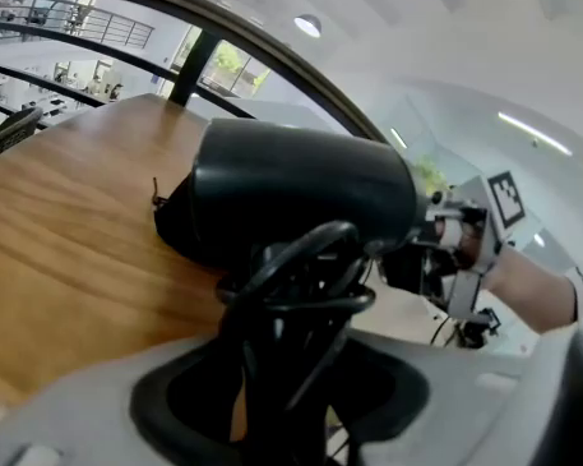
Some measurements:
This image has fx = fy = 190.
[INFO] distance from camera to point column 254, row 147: 3 inches
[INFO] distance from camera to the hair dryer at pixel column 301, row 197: 3 inches
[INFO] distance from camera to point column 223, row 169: 3 inches
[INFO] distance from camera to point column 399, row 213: 4 inches
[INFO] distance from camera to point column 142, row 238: 6 inches
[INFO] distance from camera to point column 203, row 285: 6 inches
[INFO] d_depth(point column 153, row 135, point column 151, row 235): 4 inches
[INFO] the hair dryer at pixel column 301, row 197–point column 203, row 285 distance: 5 inches
